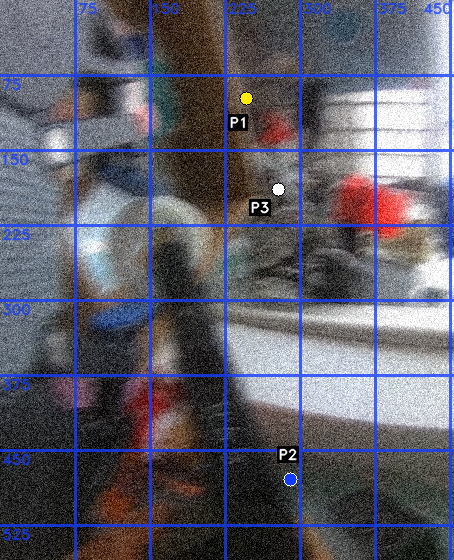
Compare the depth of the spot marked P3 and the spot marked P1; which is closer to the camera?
The spot marked P3
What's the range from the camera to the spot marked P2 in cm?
About 119.9cm
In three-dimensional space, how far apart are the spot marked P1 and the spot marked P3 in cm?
About 81.3cm
